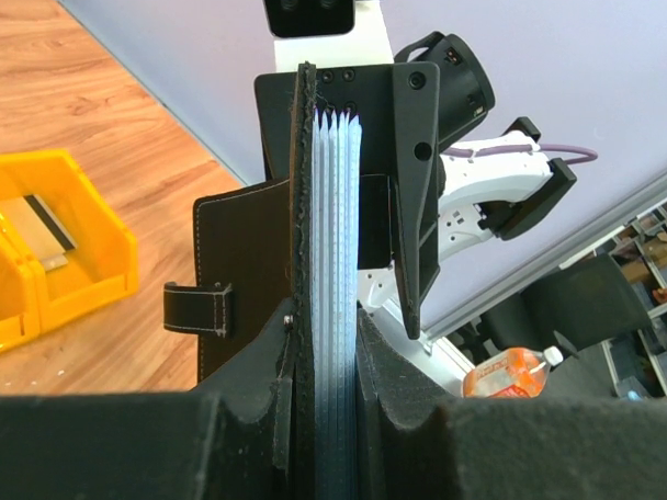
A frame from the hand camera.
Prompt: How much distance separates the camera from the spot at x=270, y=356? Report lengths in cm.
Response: about 9.7 centimeters

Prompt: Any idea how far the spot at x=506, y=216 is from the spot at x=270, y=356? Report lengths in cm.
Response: about 50.2 centimeters

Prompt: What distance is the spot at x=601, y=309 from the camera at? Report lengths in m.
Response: about 2.455 meters

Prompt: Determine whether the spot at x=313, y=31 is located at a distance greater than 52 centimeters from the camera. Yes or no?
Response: no

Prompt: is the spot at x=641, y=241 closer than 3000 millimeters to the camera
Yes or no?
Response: no

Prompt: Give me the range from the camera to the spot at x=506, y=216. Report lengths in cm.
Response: about 54.8 centimeters

